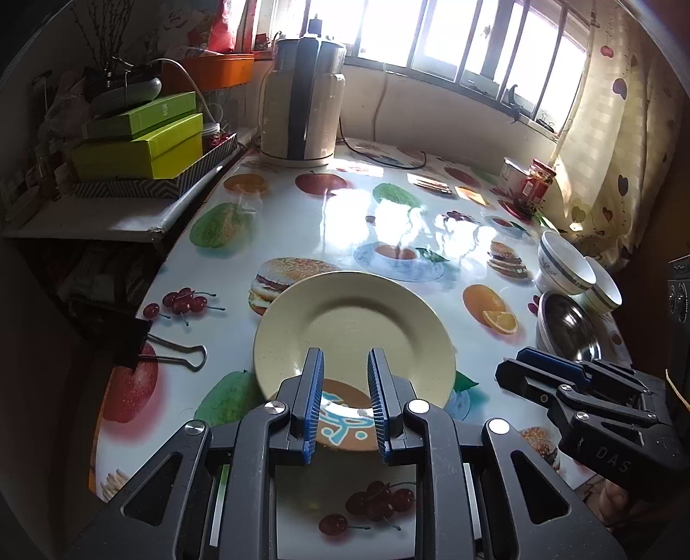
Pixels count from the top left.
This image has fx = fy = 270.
camera to the spot at pixel (x=414, y=363) distance pls
Measure in cm. -> Around 19.0 cm.
how far apart the spot at pixel (x=528, y=306) and the spot at pixel (x=361, y=299)
Measure in cm. -> Around 24.5 cm.
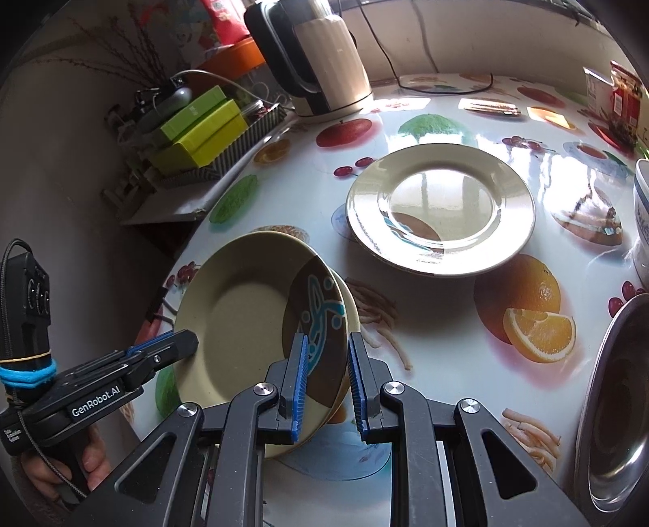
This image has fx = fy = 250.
camera to the spot at pixel (x=291, y=214) distance pls
Measure in cm. -> Around 24.4 cm.
how far apart the spot at pixel (x=419, y=169) and the spot at pixel (x=375, y=148)
Measure in cm. -> Around 8.1 cm.
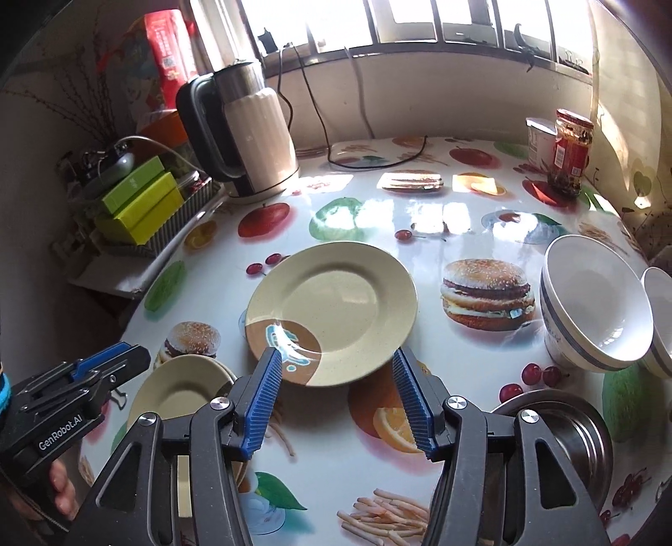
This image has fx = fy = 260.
camera to the spot at pixel (x=302, y=165) distance pls
Measure in cm. -> Around 47.2 cm.
how far apart the spot at pixel (x=466, y=205) and the spot at pixel (x=302, y=165)
Measure in cm. -> Around 32.7 cm.
